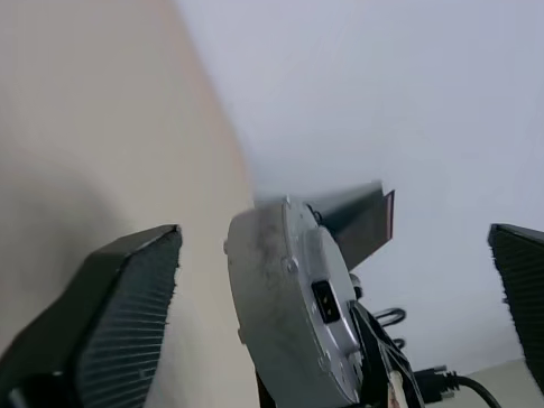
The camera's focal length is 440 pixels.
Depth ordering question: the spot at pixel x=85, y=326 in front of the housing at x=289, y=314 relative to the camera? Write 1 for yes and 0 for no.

1

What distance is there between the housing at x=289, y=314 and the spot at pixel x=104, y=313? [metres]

Around 0.05 metres

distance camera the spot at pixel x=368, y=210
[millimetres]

Around 818 millimetres

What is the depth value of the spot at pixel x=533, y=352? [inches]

Around 3 inches

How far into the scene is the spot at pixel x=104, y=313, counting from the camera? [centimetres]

Around 7 centimetres

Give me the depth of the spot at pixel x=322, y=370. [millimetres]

Around 113 millimetres

